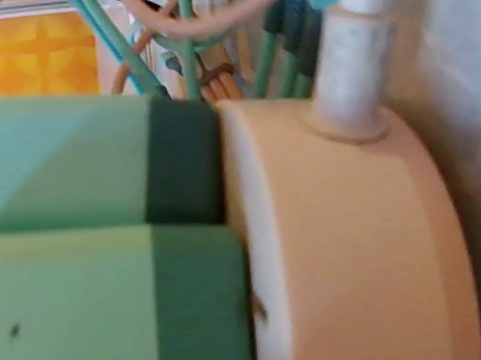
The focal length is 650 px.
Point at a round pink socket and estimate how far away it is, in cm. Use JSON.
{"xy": [361, 342], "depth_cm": 8.0}
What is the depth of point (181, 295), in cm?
9.0
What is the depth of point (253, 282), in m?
0.09
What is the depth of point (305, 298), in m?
0.08
